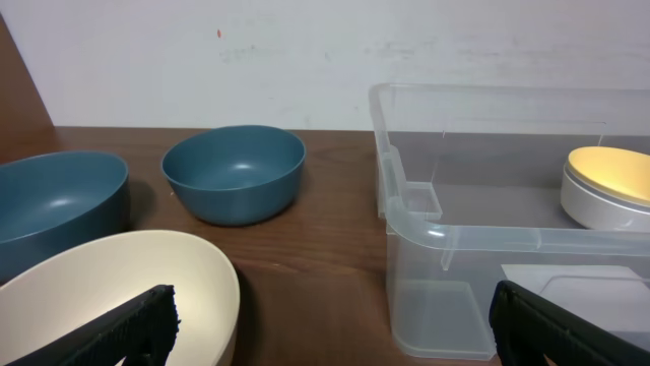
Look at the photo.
Q1. How far is the yellow bowl at pixel column 612, row 168 from where the fingertips are, in centimeters?
A1. 39.7 centimeters.

Q2. Compared with the jaws, is the container at pixel column 477, row 143 on the left or the right?
A2. Right.

Q3. For the blue bowl at pixel column 234, row 167, what's the left/right correction for the gripper, in centimeters?
A3. Left: 13.3 centimeters.

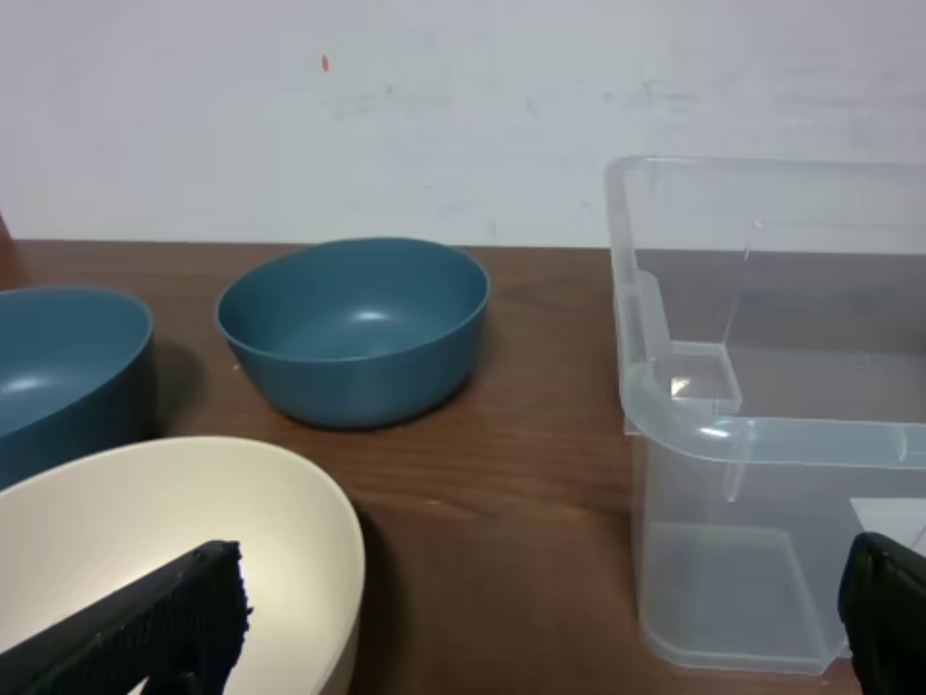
Q4. How far is the blue bowl at pixel column 354, row 317 from where the fingertips are, in centimeters?
A4. 40.5 centimeters.

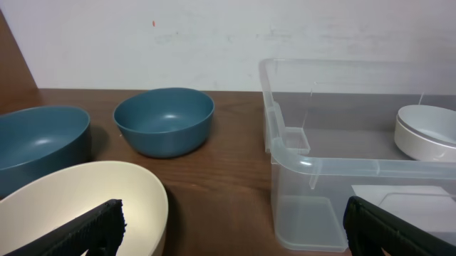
Q5. How far is the blue bowl at pixel column 162, row 117 from where the fingertips are, in centimeters?
A5. 40.0 centimeters.

